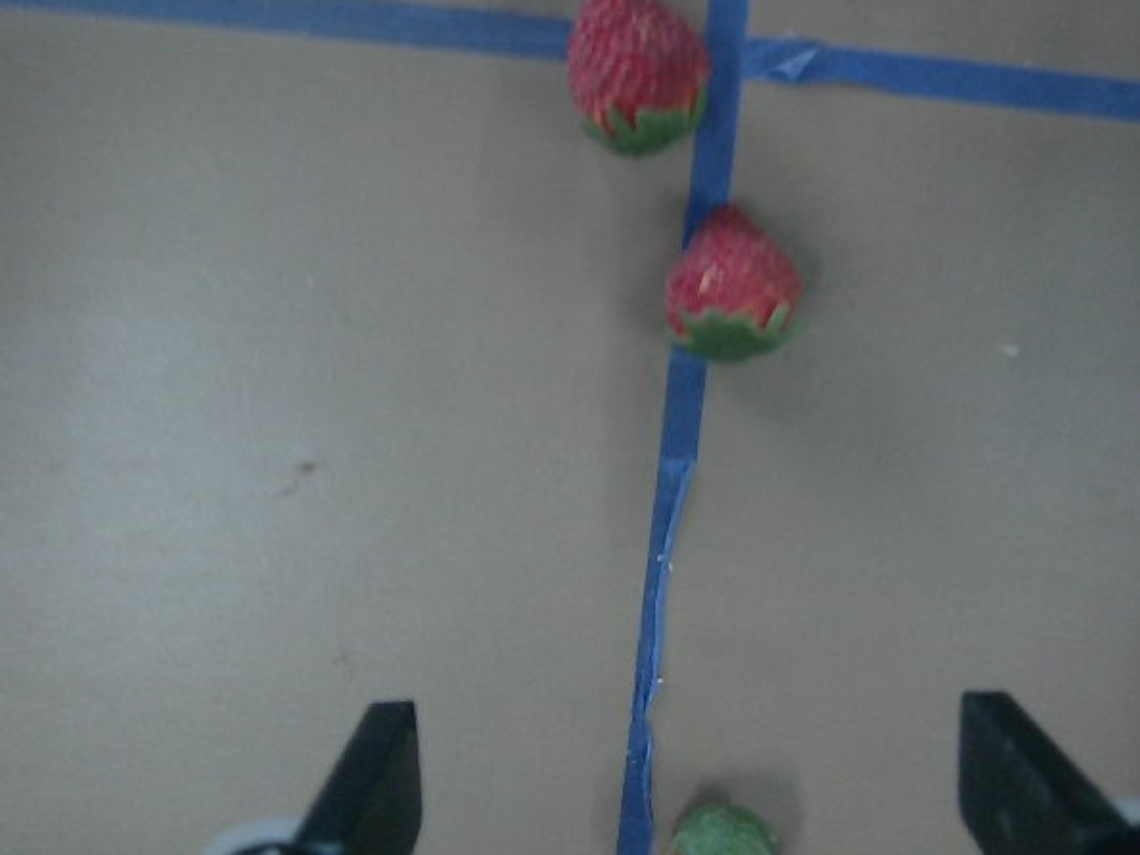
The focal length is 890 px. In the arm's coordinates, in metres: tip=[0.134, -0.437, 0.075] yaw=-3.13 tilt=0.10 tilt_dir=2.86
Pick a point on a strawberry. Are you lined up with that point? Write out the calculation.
Strawberry: at (637, 60)
Where the gripper would land: (637, 579)
Gap right in the picture ≈ -0.001 m
Gap up in the picture ≈ 0.124 m
Picture right, in the arm's axes = (cos(yaw), sin(yaw)) = (cos(-3.13), sin(-3.13)) = (-1.000, -0.012)
Picture up, in the arm's axes = (-sin(yaw), cos(yaw)) = (0.012, -1.000)
Move = gap right × picture right + gap up × picture up = -0.001 × (-1.000, -0.012) + 0.124 × (0.012, -1.000) = (0.002, -0.124) m
Goal = tip + move = (0.134, -0.437) + (0.002, -0.124) = (0.136, -0.561) m
Distance to move = √(0.002² + (-0.124)²) = 0.124 m
Lined up (within 0.02 m)? 0.124 ≥ 0.02, so no
